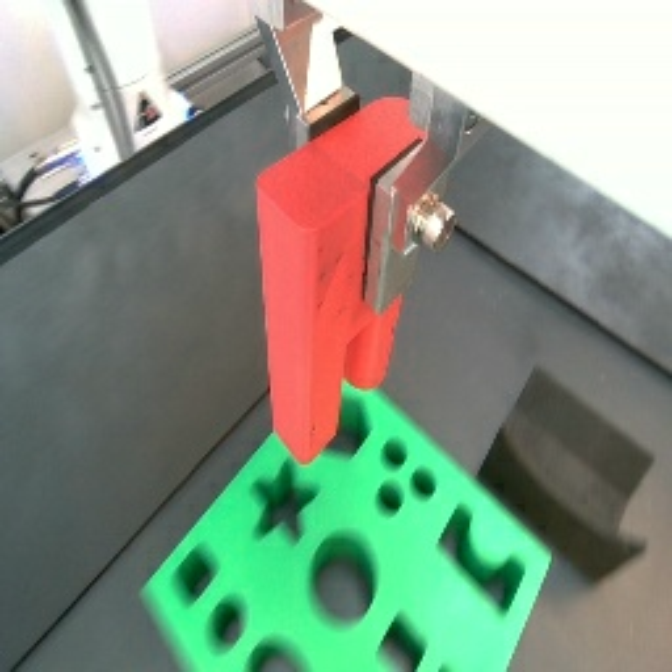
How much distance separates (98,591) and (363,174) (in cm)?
38.3

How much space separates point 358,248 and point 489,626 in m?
0.28

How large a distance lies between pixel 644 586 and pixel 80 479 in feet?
1.65

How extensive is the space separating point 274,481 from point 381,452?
98mm

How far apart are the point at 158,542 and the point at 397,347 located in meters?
0.30

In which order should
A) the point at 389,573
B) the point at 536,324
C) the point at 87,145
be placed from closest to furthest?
the point at 389,573, the point at 536,324, the point at 87,145

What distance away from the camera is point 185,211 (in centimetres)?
40.5

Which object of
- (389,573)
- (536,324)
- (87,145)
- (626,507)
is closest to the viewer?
(389,573)

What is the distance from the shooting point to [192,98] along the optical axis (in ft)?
2.92

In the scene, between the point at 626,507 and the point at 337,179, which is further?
the point at 626,507

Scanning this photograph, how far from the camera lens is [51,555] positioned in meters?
0.34

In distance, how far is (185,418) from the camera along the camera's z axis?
405 mm

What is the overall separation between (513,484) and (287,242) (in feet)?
1.12

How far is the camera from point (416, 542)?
13.10 inches

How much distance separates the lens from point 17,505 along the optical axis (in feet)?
1.08

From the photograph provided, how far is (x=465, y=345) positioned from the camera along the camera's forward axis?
19.27 inches

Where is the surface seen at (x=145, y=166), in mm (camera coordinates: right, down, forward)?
(-177, -126, 397)

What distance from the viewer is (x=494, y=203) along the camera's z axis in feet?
1.81

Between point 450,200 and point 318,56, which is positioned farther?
point 450,200

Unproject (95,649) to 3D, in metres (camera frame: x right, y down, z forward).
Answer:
(-0.195, 0.196, 0.341)

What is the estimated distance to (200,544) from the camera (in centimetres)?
33.4

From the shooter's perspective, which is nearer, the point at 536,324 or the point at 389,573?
the point at 389,573

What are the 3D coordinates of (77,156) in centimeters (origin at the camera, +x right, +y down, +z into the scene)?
(-37.4, -20.5, 60.8)
